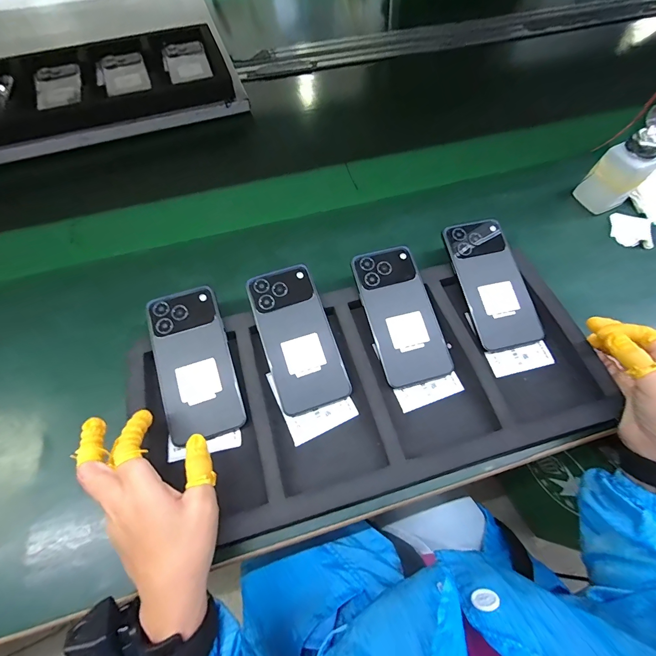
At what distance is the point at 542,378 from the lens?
0.36 m

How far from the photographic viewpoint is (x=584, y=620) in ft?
0.76

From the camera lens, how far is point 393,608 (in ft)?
0.83

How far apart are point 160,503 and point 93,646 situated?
97mm

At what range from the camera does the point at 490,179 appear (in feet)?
1.65

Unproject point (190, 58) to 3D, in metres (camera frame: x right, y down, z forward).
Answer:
(-0.257, -0.502, 0.611)

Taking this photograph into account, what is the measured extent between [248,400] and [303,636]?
0.25 metres

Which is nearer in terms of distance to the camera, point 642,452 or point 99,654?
point 99,654

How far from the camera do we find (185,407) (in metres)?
0.34

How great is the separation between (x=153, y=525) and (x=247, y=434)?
0.12 m

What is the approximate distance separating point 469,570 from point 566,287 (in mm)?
371

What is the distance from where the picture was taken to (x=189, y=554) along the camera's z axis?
243mm

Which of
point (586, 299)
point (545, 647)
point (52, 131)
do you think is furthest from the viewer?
point (52, 131)

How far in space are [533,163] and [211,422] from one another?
587mm

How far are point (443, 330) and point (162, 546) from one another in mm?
326

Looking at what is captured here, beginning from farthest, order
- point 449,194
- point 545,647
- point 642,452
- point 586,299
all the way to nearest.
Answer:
1. point 449,194
2. point 586,299
3. point 642,452
4. point 545,647

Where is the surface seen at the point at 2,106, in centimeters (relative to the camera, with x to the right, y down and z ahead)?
(-53.5, -36.3, 53.9)

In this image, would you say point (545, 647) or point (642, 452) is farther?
point (642, 452)

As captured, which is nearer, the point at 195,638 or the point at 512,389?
the point at 195,638

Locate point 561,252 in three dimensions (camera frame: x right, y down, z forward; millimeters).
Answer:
(330, -107, 465)

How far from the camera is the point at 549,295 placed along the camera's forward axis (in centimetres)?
38.8

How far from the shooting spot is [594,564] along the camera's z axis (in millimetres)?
336

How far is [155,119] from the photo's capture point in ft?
1.94
